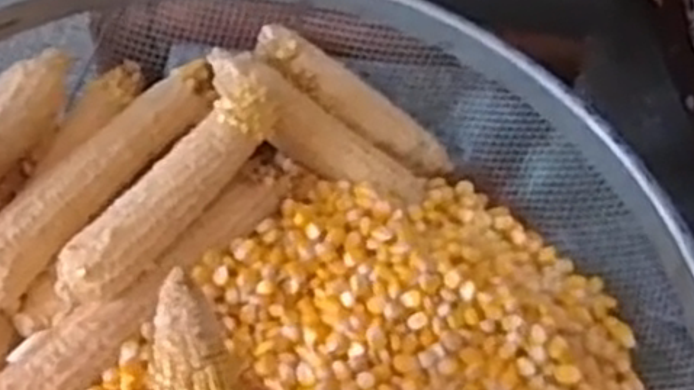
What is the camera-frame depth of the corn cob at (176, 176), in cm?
53.5
